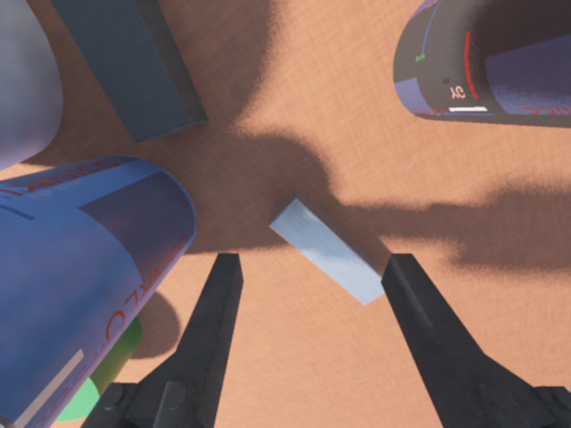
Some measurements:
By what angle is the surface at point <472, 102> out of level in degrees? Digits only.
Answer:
90
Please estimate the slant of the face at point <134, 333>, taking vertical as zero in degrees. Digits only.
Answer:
0
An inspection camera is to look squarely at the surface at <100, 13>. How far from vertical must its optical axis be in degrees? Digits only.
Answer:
0
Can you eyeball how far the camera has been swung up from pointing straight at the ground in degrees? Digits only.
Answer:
25
